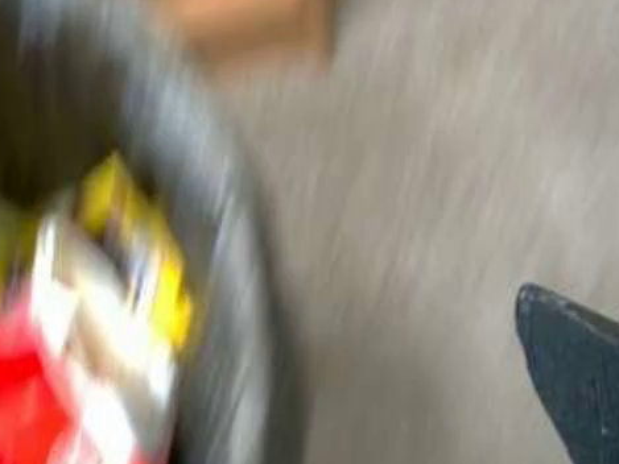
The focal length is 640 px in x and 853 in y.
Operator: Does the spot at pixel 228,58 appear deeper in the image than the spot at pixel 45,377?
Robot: Yep
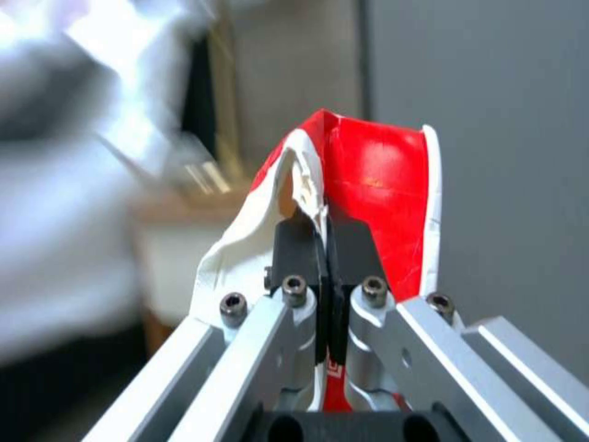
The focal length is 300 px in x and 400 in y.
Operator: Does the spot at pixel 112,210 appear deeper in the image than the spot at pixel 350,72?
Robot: Nope
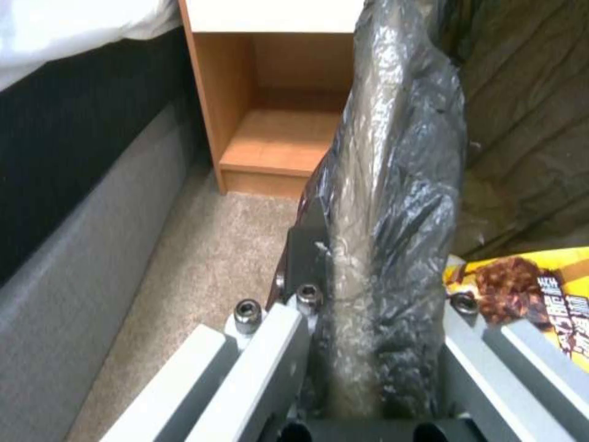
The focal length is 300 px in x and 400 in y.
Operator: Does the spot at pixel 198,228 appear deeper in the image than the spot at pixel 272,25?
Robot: Yep
